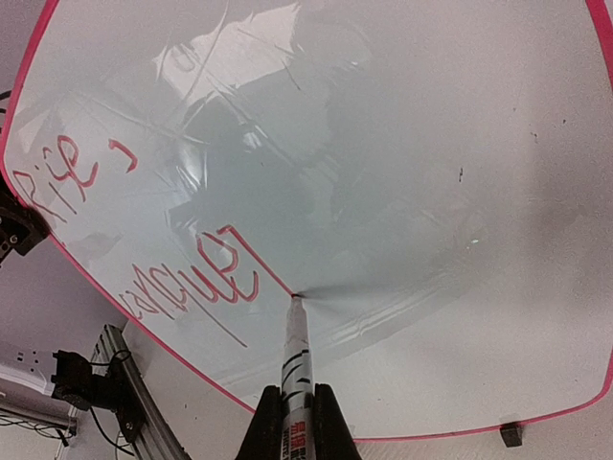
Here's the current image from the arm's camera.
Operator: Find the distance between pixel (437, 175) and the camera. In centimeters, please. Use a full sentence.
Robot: Relative to the camera, pixel (437, 175) sits at a depth of 9.1 cm.
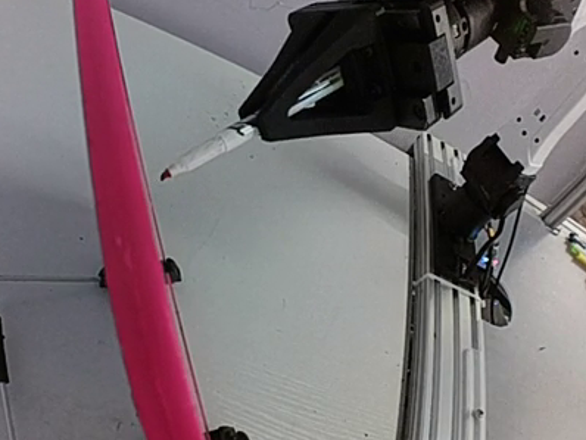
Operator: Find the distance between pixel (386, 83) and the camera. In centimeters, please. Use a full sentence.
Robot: Relative to the camera, pixel (386, 83) sits at a depth of 25.0 cm.
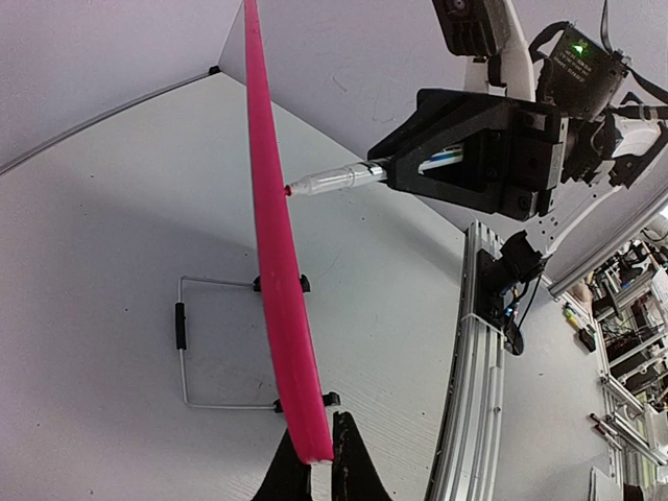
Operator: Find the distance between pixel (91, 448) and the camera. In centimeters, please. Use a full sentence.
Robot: Relative to the camera, pixel (91, 448) sits at a depth of 24.3 cm.
